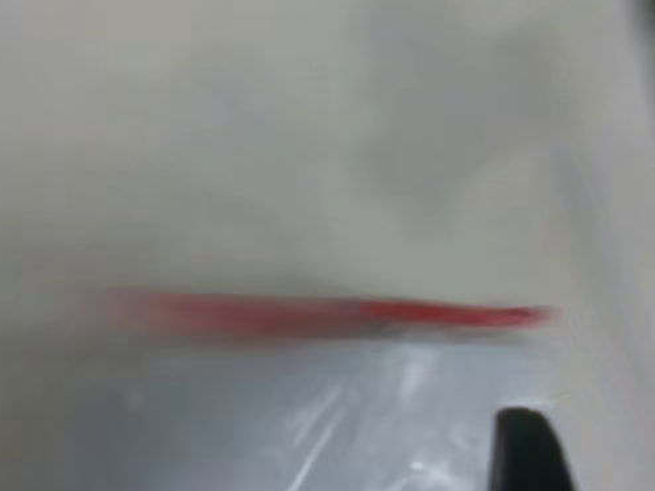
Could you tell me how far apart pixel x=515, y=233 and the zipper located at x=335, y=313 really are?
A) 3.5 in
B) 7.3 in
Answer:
B
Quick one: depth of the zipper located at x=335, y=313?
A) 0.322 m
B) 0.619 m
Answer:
A
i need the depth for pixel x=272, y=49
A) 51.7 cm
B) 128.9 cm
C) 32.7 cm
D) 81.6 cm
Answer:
C
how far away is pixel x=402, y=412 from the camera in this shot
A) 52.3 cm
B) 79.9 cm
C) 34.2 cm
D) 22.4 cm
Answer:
C
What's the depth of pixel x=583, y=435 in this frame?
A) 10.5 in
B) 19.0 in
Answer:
B
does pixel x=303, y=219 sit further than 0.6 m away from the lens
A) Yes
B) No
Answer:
B
